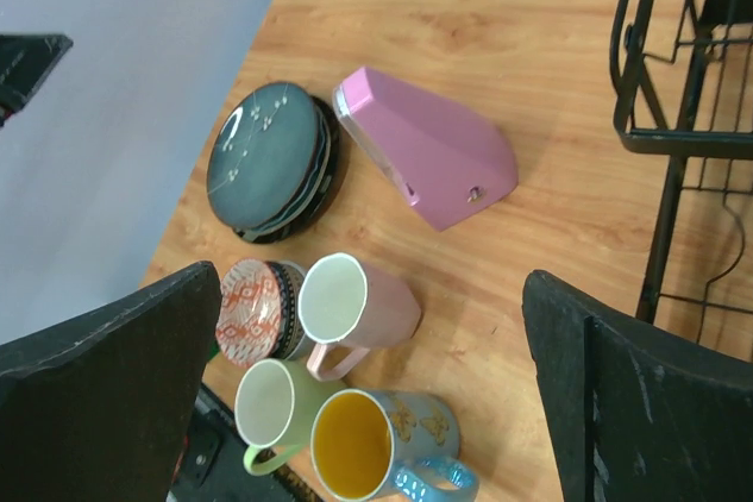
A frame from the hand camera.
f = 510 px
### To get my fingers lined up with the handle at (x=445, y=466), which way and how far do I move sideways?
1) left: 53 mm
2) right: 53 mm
2)

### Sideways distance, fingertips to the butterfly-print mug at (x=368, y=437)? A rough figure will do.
Left: 14 mm

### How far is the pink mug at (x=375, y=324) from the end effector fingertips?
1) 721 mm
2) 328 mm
2)

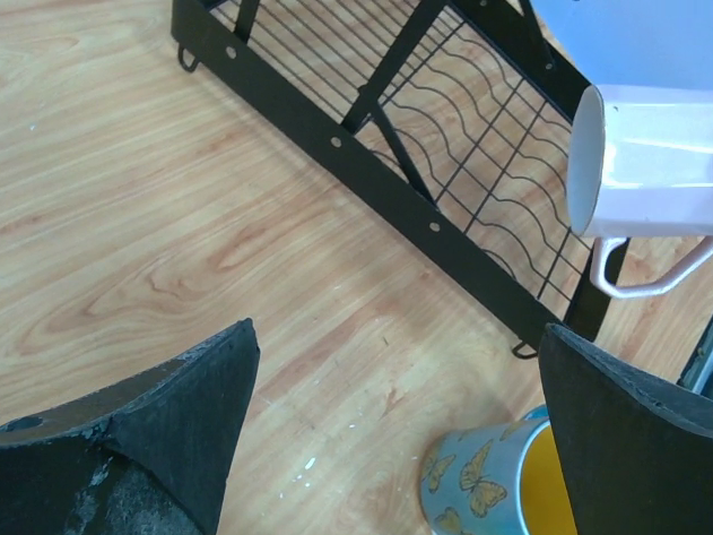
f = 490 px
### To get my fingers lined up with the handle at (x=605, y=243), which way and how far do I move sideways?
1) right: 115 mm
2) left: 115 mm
1)

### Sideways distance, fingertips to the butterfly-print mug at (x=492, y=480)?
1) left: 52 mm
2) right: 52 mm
2)

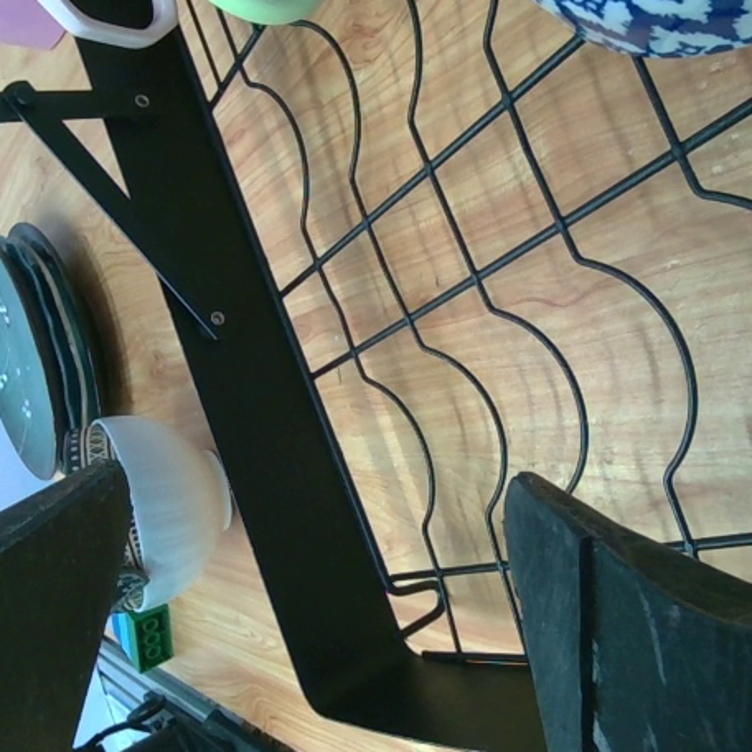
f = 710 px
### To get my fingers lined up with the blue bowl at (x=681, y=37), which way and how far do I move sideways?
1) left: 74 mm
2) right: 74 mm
2)

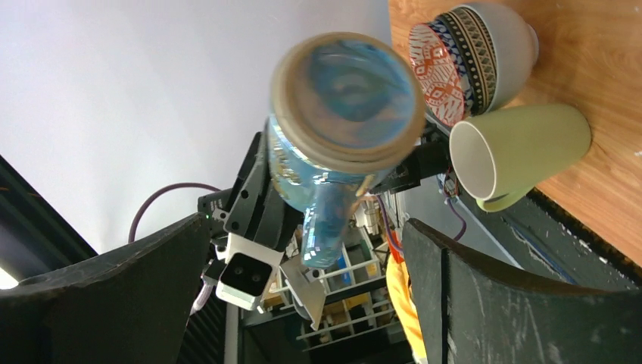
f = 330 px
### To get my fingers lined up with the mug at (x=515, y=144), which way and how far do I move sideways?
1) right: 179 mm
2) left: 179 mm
1)

